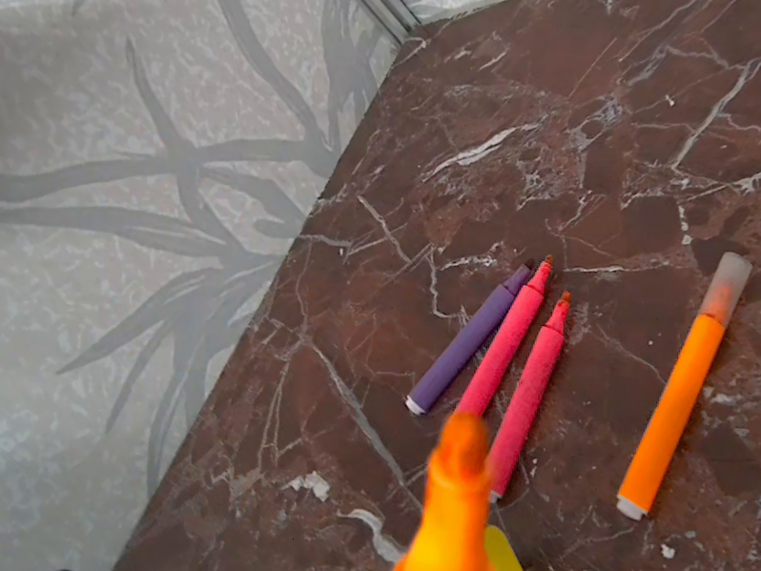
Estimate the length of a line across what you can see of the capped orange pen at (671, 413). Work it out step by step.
Physical size ≈ 13.4 cm
Endpoints: (628, 515), (739, 255)
Size in pixels = √((739 − 628)² + (515 − 255)²) = 283 px
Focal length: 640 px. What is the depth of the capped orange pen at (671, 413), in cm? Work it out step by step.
Distance = focal length × physical size ÷ size in pixels = 640 × 13.4 ÷ 283 = 30.3 cm
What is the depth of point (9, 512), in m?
0.582
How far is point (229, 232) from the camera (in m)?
0.703
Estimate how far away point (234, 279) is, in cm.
70.9
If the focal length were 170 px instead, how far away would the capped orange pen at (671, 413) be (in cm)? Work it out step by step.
Distance = focal length × physical size ÷ size in pixels = 170 × 13.4 ÷ 283 = 8.0 cm
